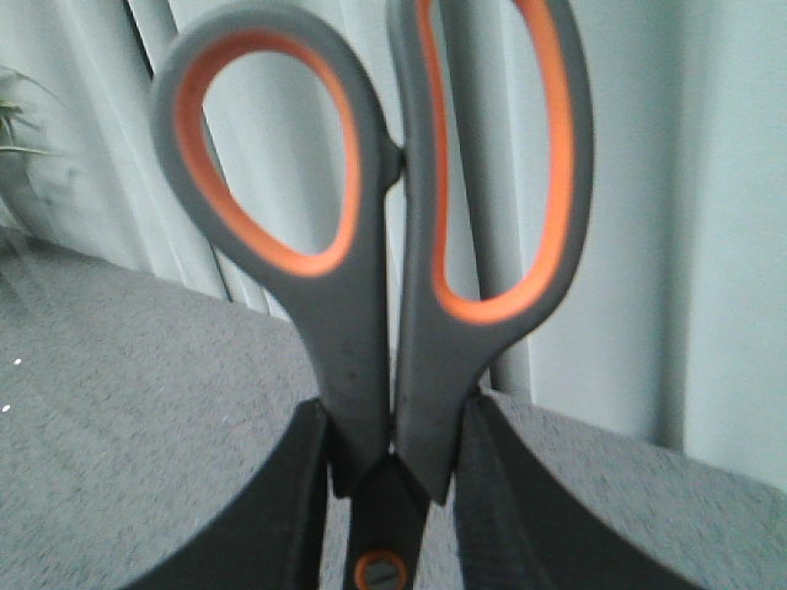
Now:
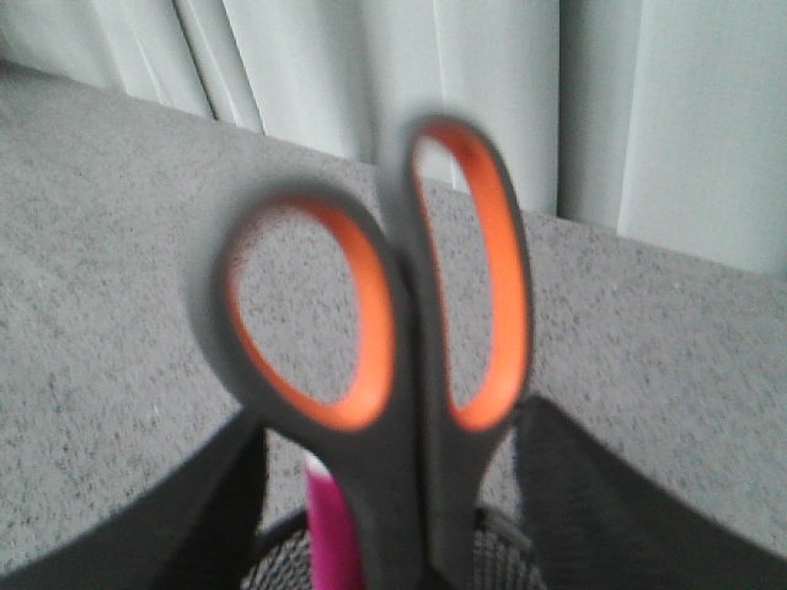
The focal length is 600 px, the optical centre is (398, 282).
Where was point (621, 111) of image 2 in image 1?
hidden
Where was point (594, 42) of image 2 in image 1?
[502, 279]
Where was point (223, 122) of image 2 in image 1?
[236, 304]
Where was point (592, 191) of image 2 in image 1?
[514, 371]
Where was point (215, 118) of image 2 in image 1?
[231, 301]
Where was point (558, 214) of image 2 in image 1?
[493, 386]
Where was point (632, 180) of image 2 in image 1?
[537, 369]
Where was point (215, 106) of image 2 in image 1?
[231, 291]
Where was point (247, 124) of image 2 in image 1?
[256, 306]
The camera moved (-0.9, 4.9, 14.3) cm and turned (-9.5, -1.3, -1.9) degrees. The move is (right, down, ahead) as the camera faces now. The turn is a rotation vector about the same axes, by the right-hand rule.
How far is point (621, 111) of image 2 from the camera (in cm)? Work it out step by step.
In image 1: hidden, so can't triangulate
Depth by eye ≈ 31.7 cm
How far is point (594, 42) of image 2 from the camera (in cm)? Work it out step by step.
In image 1: (502, 279)
Lens distortion: small
Corrected for the turn = (502, 279) rotated by (9.5, 1.3, 1.9) degrees = (519, 182)
Disparity in y = 182 − 42 = 140 px
Pixels from centre = 182 − 282 = -100 px
Depth = (focal length × move down − pixels from centre × move ahead) / disparity = (600 × 4.9 − (-100) × 14.3) / 140 = (2940 − (-1430)) / 140 = 4370 / 140 = 31.2 cm
